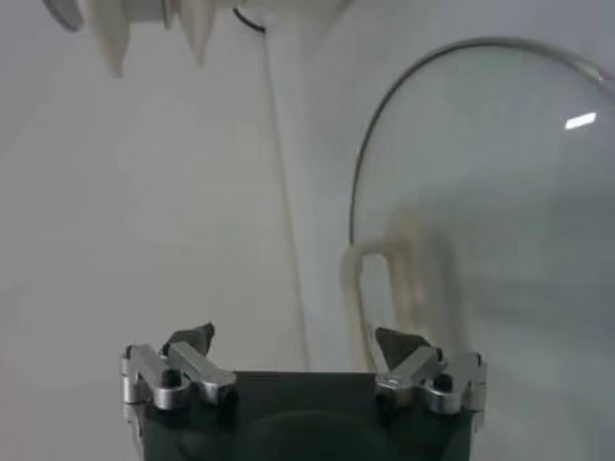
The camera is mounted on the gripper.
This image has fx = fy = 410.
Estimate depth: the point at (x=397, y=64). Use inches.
11.3 inches
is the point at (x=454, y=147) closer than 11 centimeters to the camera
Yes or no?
no
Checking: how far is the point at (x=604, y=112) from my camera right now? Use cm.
16.7 centimeters
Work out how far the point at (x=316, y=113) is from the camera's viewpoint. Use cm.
44.4 centimeters
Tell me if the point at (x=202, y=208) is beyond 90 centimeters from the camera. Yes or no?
no
